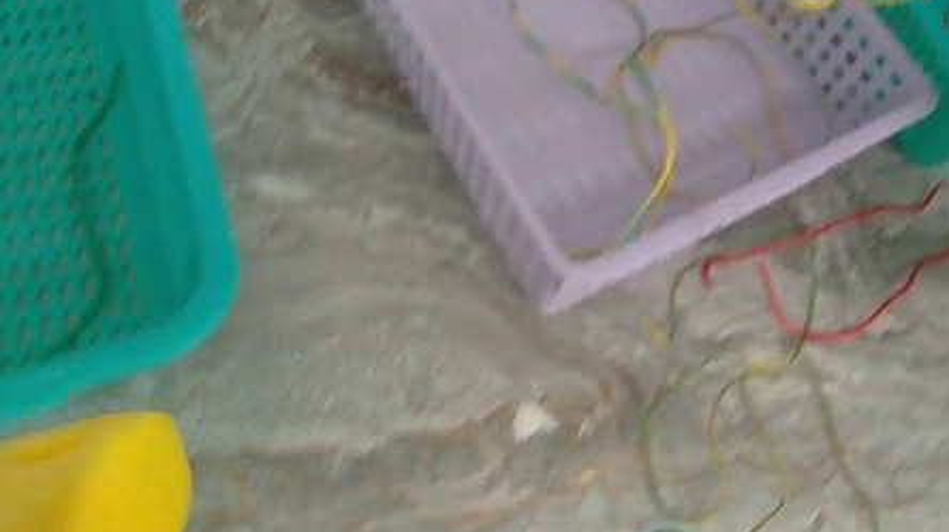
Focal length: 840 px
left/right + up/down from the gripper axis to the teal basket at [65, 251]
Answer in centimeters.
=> 25.4 left; 14.3 down
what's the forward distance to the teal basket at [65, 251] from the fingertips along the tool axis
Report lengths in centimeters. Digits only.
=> 26.3
